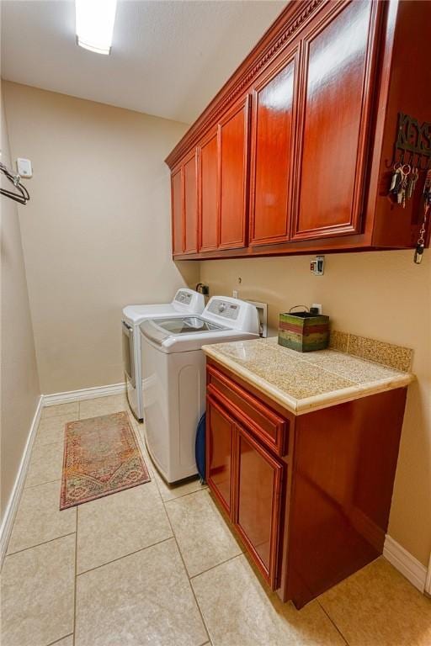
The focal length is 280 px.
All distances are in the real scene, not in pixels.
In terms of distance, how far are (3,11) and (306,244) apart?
2078 mm

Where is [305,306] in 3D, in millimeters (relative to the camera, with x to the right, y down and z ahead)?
(522, -95, 1601)

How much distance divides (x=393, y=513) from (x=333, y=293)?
1.04m

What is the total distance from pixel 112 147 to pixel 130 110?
37cm

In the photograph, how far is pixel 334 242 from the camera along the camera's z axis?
1.04 m

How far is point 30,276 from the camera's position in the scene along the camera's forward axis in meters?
2.40

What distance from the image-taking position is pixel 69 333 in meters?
2.62

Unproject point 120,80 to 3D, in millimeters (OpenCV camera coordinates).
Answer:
(-711, -1825, 2086)

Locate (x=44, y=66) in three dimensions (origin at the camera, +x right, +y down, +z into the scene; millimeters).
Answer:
(-1203, -1800, 1950)

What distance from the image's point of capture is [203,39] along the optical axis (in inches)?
66.2

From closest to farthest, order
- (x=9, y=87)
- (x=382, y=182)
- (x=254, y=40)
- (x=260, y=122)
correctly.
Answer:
(x=382, y=182) → (x=260, y=122) → (x=254, y=40) → (x=9, y=87)

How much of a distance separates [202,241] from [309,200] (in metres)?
1.15

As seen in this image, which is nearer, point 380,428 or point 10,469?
point 380,428

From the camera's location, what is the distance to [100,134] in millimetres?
2461

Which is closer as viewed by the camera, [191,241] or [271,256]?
[271,256]

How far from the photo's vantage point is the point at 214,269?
9.04 feet

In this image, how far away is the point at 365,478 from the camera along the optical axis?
1.12 metres

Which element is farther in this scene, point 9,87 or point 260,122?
point 9,87

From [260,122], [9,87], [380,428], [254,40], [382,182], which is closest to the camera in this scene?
[382,182]

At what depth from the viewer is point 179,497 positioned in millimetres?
1605

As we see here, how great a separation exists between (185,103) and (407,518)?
124 inches

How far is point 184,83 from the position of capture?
6.90 feet

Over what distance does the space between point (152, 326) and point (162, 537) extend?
1.15 meters
